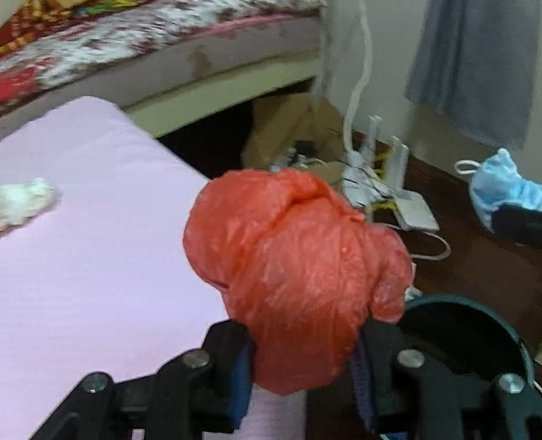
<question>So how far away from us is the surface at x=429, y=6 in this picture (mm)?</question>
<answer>~548 mm</answer>
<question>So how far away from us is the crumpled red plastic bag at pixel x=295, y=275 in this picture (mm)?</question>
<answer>~83 mm</answer>
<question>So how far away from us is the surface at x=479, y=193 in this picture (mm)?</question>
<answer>~151 mm</answer>
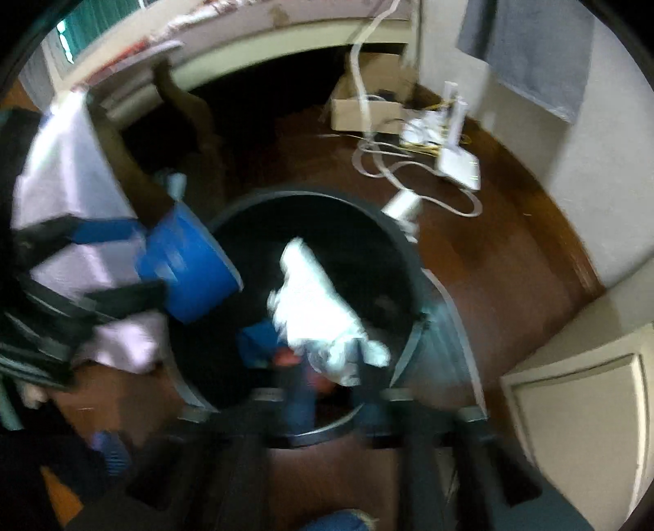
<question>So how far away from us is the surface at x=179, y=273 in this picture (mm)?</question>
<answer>~134 mm</answer>
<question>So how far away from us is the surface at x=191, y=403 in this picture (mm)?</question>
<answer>~164 mm</answer>
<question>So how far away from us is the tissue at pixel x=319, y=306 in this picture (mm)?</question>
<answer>~135 mm</answer>
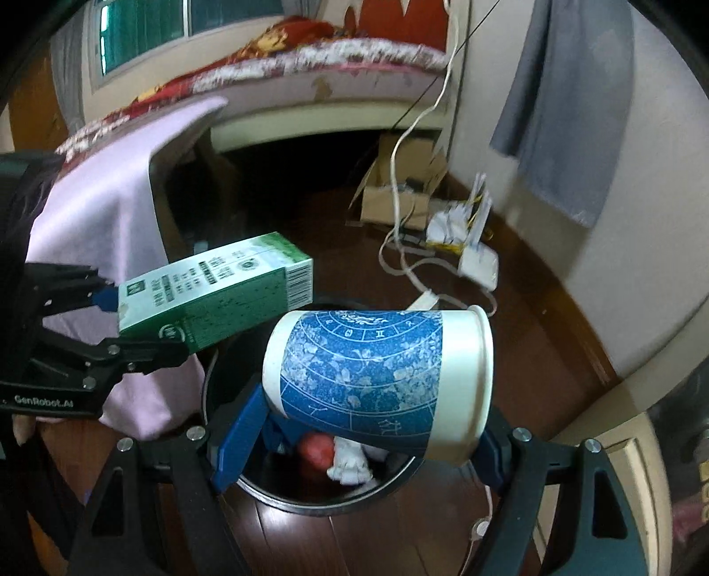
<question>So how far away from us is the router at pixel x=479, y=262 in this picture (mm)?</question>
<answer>~666 mm</answer>
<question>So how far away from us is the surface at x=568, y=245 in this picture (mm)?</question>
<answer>~527 mm</answer>
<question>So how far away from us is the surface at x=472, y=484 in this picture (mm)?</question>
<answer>~380 mm</answer>
